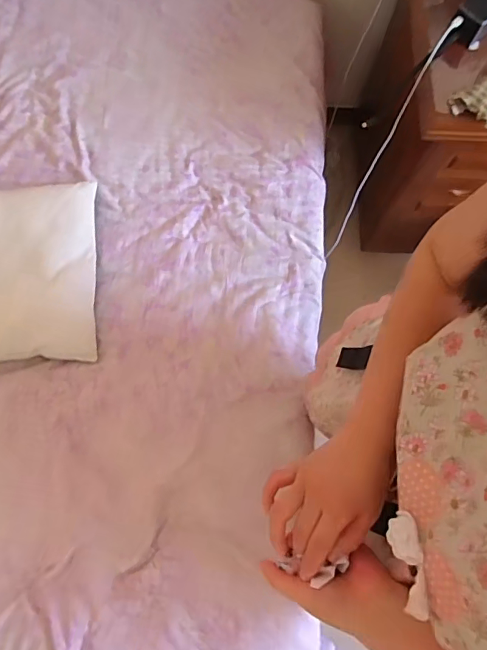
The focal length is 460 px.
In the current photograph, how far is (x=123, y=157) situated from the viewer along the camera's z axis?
1.004m

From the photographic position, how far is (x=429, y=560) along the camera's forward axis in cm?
31.9

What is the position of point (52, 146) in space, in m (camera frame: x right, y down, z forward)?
(-0.413, -0.396, 1.018)

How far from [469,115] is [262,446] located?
65.2 centimetres

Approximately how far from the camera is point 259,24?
109.5cm

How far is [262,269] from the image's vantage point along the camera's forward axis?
0.956 m

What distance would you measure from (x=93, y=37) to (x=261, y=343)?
0.829m

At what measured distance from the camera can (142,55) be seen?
108.4 cm

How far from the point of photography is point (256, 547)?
811 millimetres

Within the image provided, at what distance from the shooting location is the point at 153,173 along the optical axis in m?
1.000

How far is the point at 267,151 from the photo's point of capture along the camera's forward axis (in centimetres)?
101.5

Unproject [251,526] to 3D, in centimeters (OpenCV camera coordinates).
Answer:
(1.8, 34.1, 81.4)

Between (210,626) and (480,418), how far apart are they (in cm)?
69.8

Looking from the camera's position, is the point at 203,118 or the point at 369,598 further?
the point at 203,118

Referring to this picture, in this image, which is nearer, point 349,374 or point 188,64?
point 349,374

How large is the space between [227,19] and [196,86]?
18.3 centimetres

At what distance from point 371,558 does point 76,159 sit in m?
0.954

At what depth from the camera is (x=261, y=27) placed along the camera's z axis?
1.093 metres

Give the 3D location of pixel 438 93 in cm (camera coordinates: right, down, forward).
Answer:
(34.6, -41.0, 78.4)

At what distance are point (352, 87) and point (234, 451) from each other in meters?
1.186

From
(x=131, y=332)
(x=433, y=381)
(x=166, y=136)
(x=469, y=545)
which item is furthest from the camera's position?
(x=166, y=136)

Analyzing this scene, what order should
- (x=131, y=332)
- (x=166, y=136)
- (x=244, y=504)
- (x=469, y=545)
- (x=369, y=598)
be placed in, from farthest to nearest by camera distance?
(x=166, y=136)
(x=131, y=332)
(x=244, y=504)
(x=369, y=598)
(x=469, y=545)

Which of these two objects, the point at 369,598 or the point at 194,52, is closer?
the point at 369,598
